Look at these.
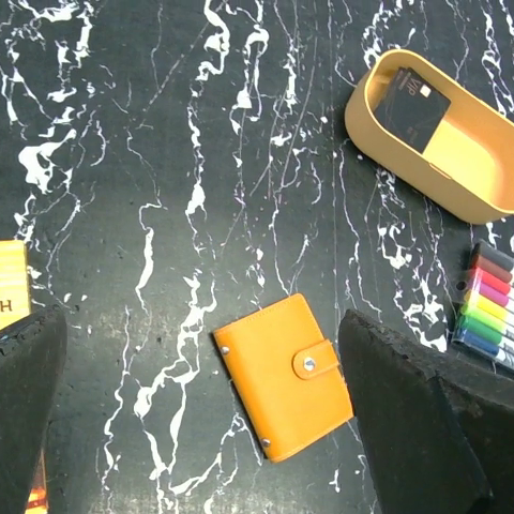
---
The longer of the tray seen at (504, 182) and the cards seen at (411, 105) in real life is the tray.
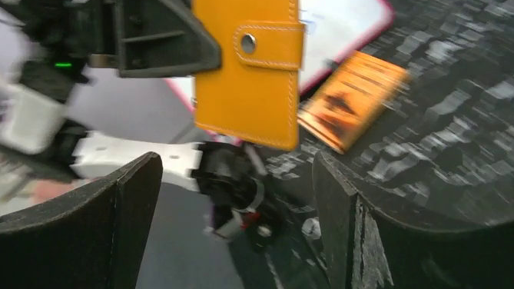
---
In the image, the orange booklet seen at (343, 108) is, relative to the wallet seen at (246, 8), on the right.
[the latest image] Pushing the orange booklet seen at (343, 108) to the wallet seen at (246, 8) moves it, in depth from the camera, closer
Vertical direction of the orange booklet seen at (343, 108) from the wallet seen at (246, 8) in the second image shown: down
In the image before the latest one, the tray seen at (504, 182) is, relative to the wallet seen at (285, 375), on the right.
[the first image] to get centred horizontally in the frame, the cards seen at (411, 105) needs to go left.
